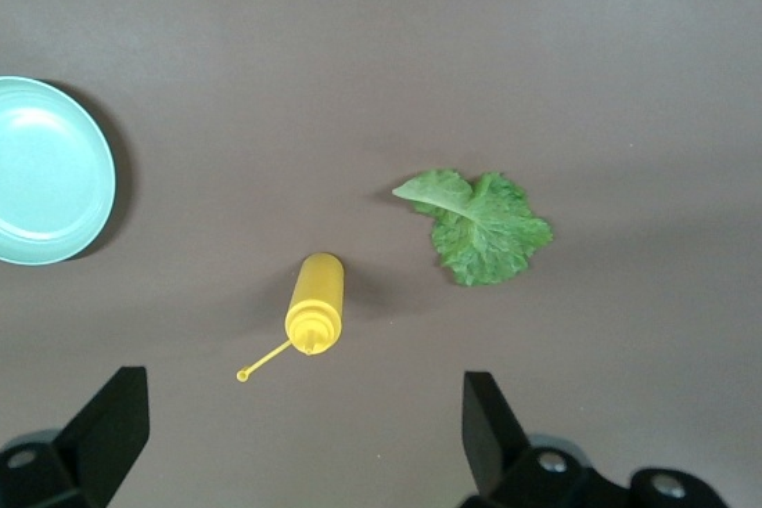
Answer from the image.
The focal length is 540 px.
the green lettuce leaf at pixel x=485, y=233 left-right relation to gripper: right
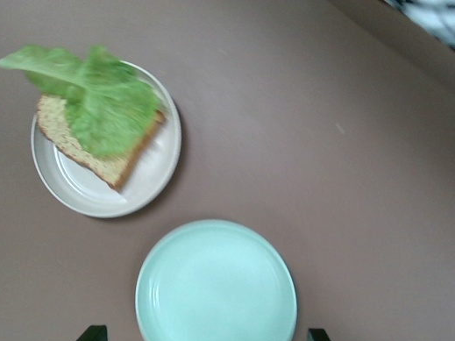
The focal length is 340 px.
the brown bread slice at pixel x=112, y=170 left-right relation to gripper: left
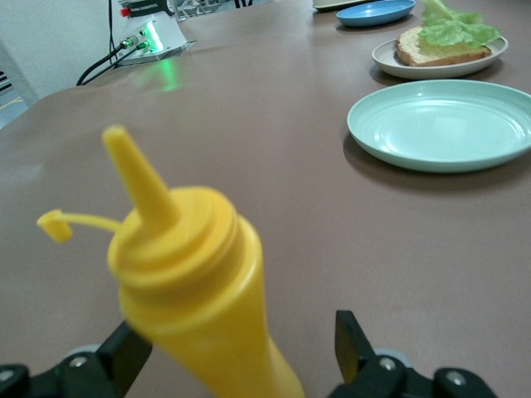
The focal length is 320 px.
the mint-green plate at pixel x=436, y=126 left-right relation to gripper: right
